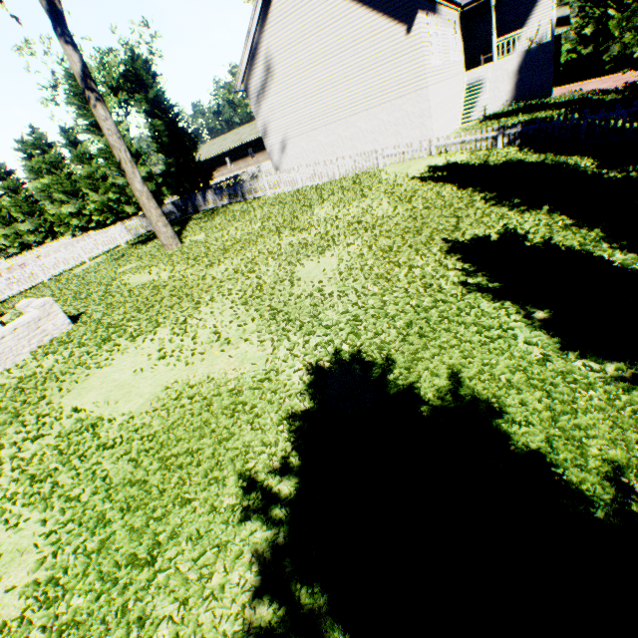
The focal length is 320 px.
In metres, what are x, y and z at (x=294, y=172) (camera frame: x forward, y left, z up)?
(18.92, 1.45, 8.66)

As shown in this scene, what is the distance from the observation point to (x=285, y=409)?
4.41 m

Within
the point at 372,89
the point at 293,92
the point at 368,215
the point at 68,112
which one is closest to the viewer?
the point at 368,215

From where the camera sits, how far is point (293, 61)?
16875 mm

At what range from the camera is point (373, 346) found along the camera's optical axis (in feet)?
16.5

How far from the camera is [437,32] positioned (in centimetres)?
1603

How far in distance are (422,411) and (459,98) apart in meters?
23.9

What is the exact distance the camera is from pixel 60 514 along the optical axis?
378cm

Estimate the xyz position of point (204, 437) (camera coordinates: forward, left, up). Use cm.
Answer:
(431, 154, -160)

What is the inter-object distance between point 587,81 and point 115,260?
3774 centimetres

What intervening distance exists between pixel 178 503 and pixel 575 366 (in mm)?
5064

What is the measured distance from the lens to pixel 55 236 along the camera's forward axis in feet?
145

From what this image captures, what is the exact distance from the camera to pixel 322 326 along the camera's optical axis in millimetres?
5832

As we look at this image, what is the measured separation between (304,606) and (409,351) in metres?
3.23

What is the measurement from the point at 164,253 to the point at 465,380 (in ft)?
47.4

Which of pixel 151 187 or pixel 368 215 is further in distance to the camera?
pixel 151 187

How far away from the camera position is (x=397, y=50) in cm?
1462

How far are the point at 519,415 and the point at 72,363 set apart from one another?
27.6 ft

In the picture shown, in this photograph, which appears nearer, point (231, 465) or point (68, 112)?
point (231, 465)

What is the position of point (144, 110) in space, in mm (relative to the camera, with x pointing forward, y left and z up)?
(27250, 14945, 17840)

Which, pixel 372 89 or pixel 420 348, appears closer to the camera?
pixel 420 348

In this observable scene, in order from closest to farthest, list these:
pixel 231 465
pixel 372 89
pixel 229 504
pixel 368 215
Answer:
pixel 229 504 < pixel 231 465 < pixel 368 215 < pixel 372 89

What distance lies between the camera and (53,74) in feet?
125
